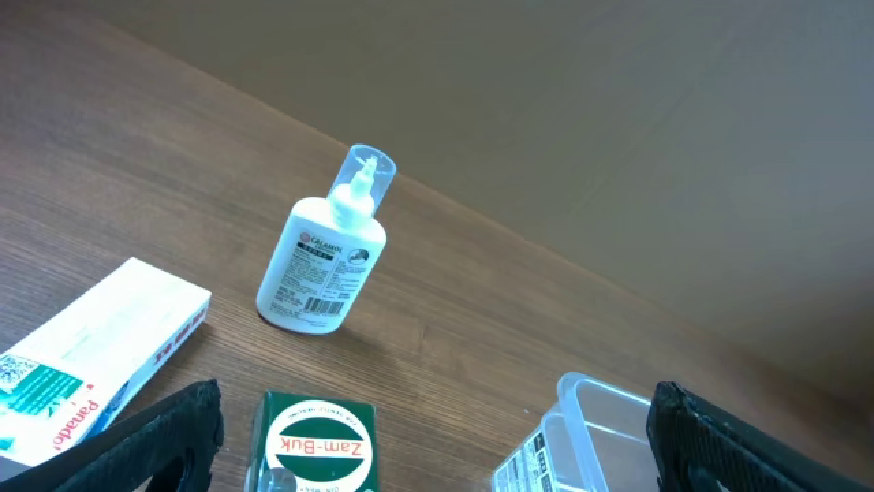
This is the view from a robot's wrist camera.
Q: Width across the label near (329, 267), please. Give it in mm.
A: 48 millimetres
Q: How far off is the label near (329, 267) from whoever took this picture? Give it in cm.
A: 28.1 centimetres
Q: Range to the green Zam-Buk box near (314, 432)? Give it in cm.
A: 23.5 centimetres
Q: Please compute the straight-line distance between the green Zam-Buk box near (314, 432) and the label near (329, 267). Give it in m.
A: 0.098 metres
